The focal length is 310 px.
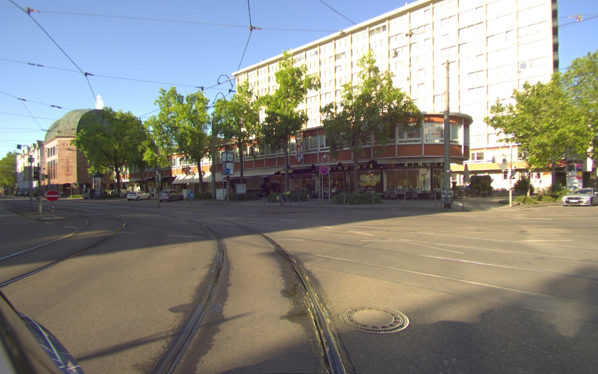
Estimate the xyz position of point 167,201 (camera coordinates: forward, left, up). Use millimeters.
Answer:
(41927, 17120, -2038)

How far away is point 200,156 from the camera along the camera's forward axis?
135 feet

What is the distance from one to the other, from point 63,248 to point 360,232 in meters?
8.82

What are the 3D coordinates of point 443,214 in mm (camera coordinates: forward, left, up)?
(16926, -8106, -1533)

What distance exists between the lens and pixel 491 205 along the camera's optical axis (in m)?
24.2

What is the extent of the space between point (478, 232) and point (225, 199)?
102ft

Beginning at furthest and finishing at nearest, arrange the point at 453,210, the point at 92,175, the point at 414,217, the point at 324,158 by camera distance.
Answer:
the point at 92,175, the point at 324,158, the point at 453,210, the point at 414,217

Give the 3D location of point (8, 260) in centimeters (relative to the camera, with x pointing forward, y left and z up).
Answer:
(739, 681, -173)

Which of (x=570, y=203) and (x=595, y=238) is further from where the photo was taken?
(x=570, y=203)

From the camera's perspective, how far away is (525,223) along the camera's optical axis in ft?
39.1

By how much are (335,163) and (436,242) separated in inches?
1008

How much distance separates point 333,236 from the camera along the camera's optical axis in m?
9.88

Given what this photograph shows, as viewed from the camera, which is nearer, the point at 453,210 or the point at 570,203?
the point at 453,210

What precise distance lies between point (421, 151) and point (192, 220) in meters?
21.7

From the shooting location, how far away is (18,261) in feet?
23.8

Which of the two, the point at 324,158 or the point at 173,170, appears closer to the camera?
the point at 324,158

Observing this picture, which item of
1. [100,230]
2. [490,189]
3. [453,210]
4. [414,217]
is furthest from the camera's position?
[490,189]

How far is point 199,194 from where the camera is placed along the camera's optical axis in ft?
160

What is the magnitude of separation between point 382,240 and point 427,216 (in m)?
8.66

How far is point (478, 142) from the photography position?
56.1m

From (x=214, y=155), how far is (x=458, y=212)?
34415mm

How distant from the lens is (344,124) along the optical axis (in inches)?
1034

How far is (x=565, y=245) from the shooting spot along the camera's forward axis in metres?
7.35
